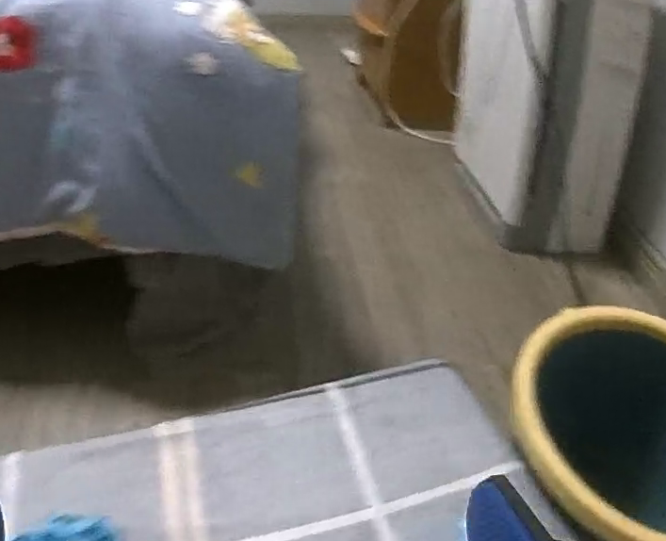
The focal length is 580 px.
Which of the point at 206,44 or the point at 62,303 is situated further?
the point at 62,303

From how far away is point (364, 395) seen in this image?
440mm

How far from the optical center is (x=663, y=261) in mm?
982

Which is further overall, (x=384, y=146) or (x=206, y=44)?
(x=384, y=146)

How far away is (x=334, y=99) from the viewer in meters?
1.84

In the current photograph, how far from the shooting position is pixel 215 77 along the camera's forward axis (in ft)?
2.01

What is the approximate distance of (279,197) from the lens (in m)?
0.68

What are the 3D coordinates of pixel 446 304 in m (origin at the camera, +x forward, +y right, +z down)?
(0.941, 0.188, 0.054)

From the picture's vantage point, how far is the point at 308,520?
0.35m

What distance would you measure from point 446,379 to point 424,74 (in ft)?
4.14

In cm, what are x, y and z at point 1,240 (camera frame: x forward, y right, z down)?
(68.2, -43.6, -4.8)

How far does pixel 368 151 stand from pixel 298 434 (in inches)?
45.64

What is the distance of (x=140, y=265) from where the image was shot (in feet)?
2.28

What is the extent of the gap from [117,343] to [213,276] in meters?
0.18

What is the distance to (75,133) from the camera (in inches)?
24.00

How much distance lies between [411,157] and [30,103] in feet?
3.36

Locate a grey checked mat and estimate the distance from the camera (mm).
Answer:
(284, 450), 392 mm

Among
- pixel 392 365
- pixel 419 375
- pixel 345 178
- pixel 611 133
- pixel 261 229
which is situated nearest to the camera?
pixel 419 375
